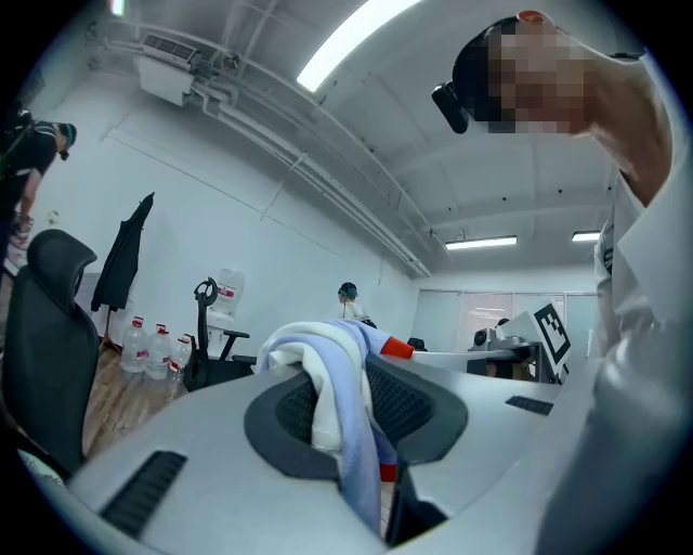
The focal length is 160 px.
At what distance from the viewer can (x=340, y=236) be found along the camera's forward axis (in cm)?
262.9

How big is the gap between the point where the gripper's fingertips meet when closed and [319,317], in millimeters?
2329

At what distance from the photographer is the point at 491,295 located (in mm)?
2659

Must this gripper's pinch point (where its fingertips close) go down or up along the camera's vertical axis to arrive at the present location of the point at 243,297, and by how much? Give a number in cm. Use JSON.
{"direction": "down", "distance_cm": 19.5}

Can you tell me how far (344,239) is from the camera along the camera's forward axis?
8.816 feet

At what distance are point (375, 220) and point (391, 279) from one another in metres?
1.609

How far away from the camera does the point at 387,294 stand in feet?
11.266

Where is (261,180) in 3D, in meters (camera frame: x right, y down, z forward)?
(-1.089, -1.207, 1.767)

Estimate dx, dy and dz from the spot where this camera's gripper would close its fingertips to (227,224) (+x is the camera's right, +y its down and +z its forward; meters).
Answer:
(-1.330, -0.614, 1.426)

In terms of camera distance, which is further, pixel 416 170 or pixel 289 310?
pixel 416 170

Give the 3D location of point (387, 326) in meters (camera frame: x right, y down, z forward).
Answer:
(0.868, 1.125, 3.435)

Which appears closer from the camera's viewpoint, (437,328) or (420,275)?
(437,328)

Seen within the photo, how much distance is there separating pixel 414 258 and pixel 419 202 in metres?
1.127

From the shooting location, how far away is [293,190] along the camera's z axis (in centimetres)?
207.4

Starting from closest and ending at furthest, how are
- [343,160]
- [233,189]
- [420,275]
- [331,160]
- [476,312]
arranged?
[233,189] < [343,160] < [331,160] < [476,312] < [420,275]

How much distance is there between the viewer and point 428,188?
2.530m

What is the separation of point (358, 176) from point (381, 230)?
1.023m

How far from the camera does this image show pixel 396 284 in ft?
12.143

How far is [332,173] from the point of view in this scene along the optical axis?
232.2cm

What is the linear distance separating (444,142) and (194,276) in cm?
342.4

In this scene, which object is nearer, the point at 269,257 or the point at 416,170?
the point at 269,257

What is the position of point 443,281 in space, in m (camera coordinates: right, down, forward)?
(2.239, 0.136, 3.498)

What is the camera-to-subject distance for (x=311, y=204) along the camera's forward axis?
226.8cm

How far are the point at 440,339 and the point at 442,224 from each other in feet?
7.875

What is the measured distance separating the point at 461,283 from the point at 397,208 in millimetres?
2169

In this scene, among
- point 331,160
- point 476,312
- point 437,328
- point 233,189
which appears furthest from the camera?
point 437,328

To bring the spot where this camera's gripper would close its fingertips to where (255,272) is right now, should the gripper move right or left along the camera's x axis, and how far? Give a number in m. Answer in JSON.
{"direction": "left", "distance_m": 1.079}
